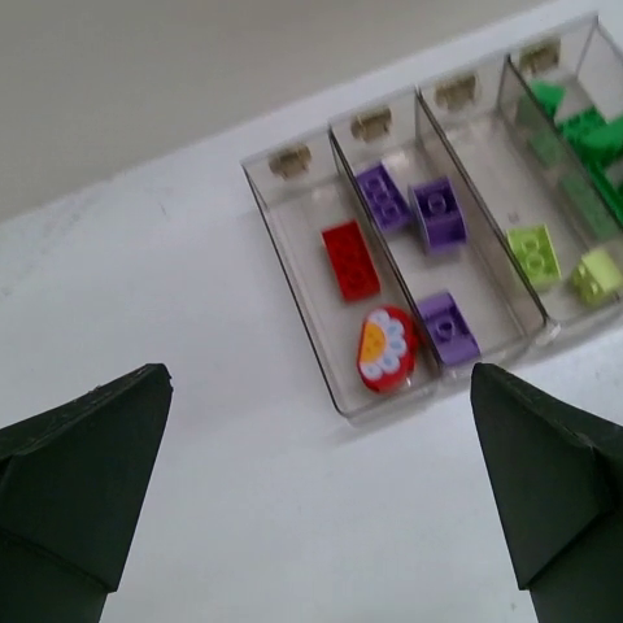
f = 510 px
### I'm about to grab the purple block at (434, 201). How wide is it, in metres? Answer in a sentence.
A grasp on the purple block at (434, 201) requires a jaw opening of about 0.034 metres.

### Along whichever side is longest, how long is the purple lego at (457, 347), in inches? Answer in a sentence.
The overall length of the purple lego at (457, 347) works out to 2.2 inches.

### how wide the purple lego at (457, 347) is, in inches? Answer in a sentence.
To fit around the purple lego at (457, 347), the fingers should spread 1.2 inches.

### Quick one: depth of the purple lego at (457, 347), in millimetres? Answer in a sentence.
The distance between the lens and the purple lego at (457, 347) is 386 millimetres.

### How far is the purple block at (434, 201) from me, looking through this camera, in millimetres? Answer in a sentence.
The estimated depth of the purple block at (434, 201) from the camera is 407 millimetres.

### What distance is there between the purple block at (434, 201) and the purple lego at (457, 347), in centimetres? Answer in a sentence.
Measured point to point, the purple block at (434, 201) and the purple lego at (457, 347) are 11.8 centimetres apart.

